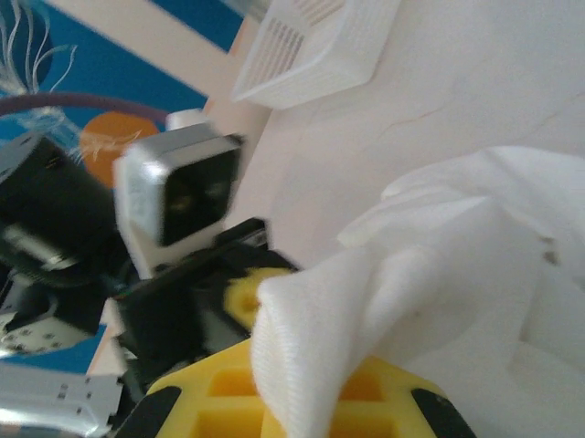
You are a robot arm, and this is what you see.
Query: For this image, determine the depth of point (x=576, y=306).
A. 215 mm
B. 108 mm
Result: A
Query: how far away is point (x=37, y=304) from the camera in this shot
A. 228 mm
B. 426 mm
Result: A
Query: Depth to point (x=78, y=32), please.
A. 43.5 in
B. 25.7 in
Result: B
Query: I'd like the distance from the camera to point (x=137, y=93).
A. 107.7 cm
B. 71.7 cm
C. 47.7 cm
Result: B
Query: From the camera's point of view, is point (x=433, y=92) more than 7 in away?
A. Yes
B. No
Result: A
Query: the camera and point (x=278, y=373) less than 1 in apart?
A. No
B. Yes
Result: A
